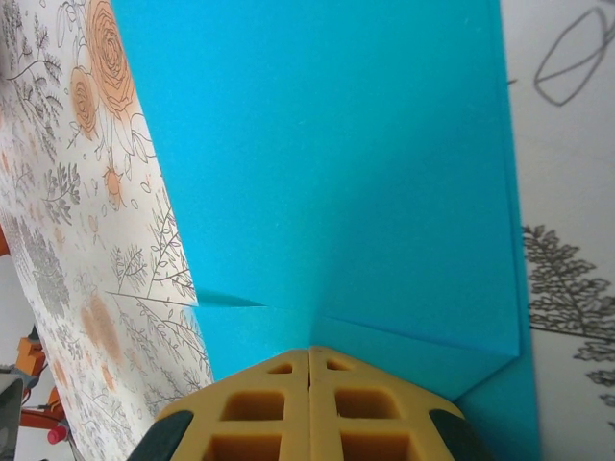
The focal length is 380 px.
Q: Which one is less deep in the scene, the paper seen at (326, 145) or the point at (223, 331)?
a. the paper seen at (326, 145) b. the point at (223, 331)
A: a. the paper seen at (326, 145)
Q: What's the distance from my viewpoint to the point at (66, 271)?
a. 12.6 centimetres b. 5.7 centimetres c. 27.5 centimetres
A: c. 27.5 centimetres
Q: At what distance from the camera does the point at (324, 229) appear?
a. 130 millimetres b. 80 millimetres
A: b. 80 millimetres
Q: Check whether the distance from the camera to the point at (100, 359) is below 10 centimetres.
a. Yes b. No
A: b. No
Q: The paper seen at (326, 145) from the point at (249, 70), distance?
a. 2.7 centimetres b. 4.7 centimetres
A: a. 2.7 centimetres
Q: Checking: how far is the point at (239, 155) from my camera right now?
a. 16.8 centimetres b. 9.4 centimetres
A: b. 9.4 centimetres
